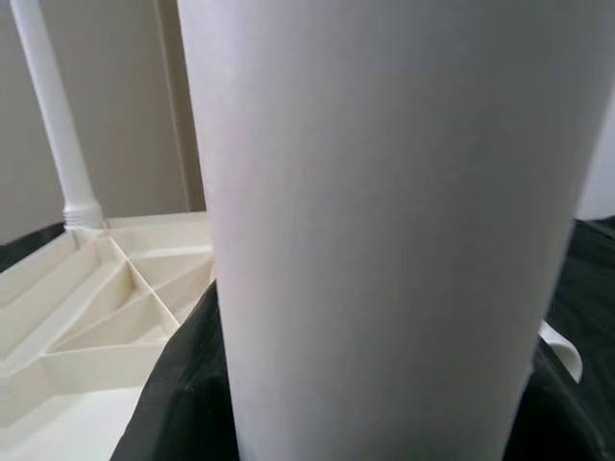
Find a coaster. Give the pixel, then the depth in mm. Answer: not in the image
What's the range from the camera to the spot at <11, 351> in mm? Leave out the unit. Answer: 278
